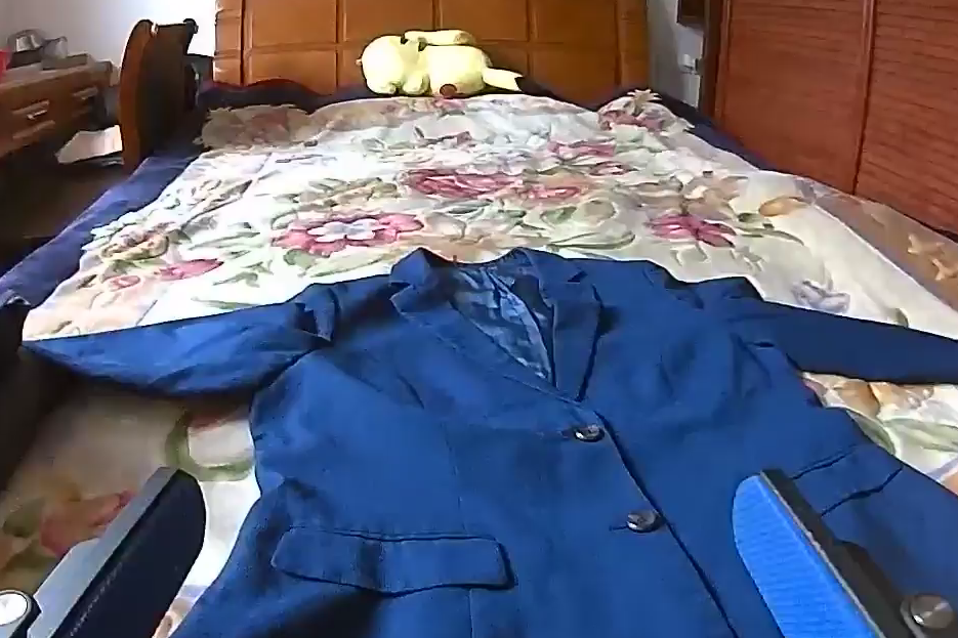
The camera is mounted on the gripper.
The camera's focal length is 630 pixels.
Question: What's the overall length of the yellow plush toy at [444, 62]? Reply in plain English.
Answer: The maximum extent of the yellow plush toy at [444, 62] is roughly 1.2 feet.

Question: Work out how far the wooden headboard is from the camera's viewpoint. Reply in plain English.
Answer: The wooden headboard sits 6.1 feet from the camera.

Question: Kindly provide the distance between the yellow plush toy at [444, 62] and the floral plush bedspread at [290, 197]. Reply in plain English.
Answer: Measured point to point, the yellow plush toy at [444, 62] and the floral plush bedspread at [290, 197] are 2.8 feet apart.

